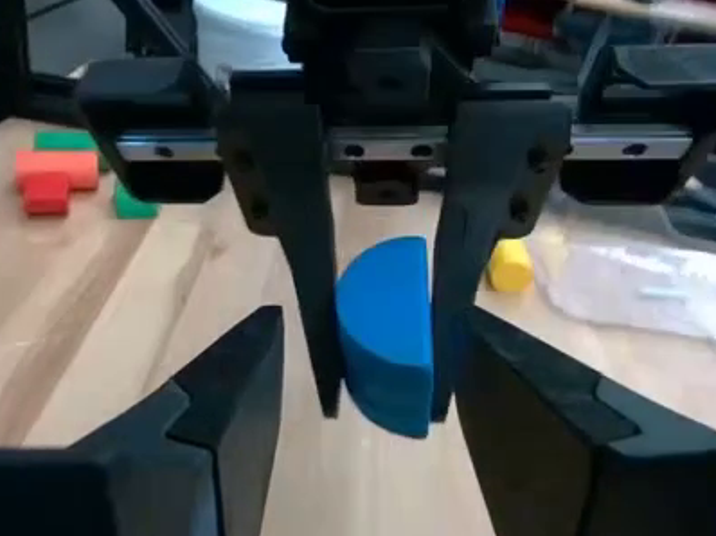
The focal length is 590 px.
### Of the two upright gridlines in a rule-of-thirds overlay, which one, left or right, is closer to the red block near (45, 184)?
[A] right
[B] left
[B]

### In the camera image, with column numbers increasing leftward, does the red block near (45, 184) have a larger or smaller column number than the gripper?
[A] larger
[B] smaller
[A]

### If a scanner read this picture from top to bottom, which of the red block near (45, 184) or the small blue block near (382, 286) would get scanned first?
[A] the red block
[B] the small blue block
[A]

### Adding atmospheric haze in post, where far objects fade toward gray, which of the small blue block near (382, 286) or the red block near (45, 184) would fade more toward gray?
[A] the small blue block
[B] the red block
[B]

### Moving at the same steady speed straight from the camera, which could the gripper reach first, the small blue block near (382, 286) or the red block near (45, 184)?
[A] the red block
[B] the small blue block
[B]

